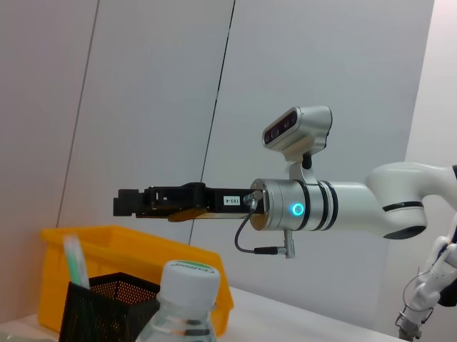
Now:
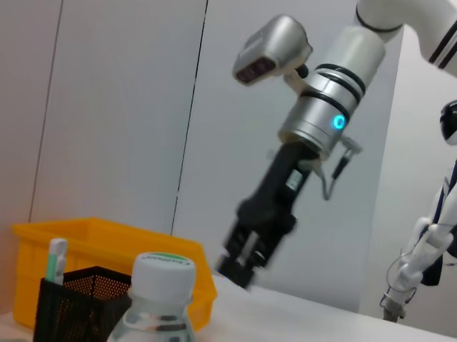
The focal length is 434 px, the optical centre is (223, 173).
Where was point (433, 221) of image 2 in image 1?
[451, 241]
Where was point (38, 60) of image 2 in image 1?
[71, 74]
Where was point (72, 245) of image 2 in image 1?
[96, 251]
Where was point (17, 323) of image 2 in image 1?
[40, 325]
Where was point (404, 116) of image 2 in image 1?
[425, 133]
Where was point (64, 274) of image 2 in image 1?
[89, 279]
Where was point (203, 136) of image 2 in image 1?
[223, 149]
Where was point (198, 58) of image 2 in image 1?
[221, 72]
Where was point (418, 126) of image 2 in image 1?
[438, 144]
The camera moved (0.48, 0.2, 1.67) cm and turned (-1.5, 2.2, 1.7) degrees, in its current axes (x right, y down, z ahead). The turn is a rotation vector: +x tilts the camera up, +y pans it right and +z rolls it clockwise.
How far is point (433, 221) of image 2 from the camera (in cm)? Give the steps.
Same point in image 1: (451, 241)
Lens distortion: small
Corrected for the turn = (451, 241) rotated by (1.5, -2.2, -1.7) degrees = (431, 222)
Parallax in x = 431 - 433 = -2 px, too small to triangulate
Estimated depth ~ 189.0 cm
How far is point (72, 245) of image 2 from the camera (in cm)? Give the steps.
Same point in image 1: (96, 251)
Lens distortion: small
Corrected for the turn = (96, 251) rotated by (1.5, -2.2, -1.7) degrees = (81, 244)
Parallax in x = 81 - 72 = 9 px, too small to triangulate
Estimated depth ~ 48.2 cm
